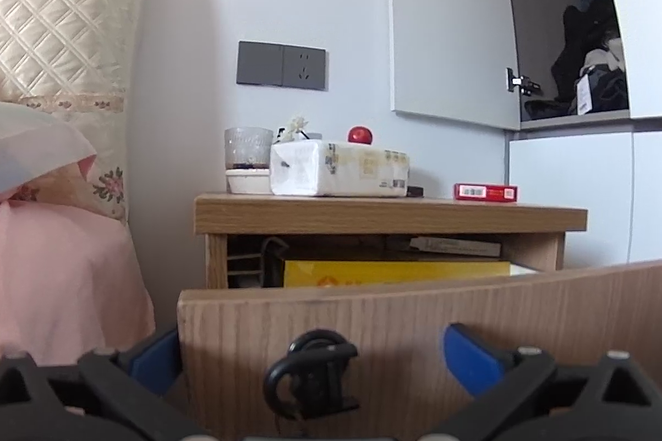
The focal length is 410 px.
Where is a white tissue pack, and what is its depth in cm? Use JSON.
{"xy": [308, 167], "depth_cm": 39.4}
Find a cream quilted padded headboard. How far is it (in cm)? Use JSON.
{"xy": [58, 8], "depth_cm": 46.1}
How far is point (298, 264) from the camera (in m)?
0.31
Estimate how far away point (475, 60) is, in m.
0.83
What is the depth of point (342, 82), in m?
0.77
